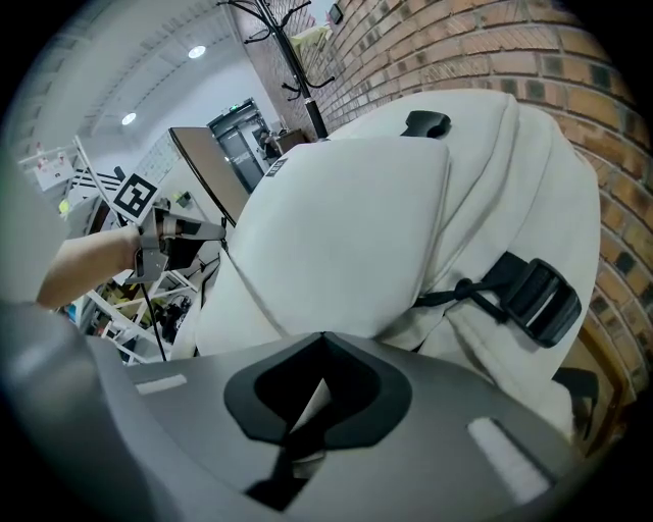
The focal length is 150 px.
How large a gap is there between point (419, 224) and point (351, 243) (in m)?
0.04

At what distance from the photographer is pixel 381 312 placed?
0.09 meters

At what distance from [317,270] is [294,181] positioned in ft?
0.31

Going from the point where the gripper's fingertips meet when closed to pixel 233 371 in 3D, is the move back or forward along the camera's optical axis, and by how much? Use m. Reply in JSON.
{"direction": "back", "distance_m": 0.056}

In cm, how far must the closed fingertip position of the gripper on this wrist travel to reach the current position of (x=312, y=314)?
1.2

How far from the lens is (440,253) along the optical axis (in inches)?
3.01

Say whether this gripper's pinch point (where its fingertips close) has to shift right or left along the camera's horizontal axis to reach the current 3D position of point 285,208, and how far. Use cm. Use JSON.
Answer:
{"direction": "left", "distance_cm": 3.2}

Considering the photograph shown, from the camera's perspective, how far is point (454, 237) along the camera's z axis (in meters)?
0.06

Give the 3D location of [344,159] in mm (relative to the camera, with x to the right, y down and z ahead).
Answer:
(15, -84, 117)

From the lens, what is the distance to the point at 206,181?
1.51m

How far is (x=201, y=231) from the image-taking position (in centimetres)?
21.1

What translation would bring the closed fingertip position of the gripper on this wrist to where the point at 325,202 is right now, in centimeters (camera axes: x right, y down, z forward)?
(0.7, -9.7, 1.1)

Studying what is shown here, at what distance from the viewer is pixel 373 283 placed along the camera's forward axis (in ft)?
0.30

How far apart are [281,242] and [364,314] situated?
0.09 meters

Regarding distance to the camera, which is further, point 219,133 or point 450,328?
point 219,133

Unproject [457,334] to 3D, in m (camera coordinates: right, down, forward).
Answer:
(0.072, 0.042, 0.064)

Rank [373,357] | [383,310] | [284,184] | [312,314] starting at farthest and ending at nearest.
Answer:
[284,184]
[312,314]
[383,310]
[373,357]

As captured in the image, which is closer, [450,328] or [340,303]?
[450,328]

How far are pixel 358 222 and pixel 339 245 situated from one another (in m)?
0.02

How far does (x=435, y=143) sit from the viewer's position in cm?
7.9

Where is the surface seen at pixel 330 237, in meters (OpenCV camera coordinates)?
(0.003, -0.015, 0.111)

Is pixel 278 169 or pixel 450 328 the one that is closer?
pixel 450 328

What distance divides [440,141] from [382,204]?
2.56 inches

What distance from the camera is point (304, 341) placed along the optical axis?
87mm

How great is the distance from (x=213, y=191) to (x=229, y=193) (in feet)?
1.06

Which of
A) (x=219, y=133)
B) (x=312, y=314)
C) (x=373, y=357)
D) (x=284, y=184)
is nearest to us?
(x=373, y=357)

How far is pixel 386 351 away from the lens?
73 mm
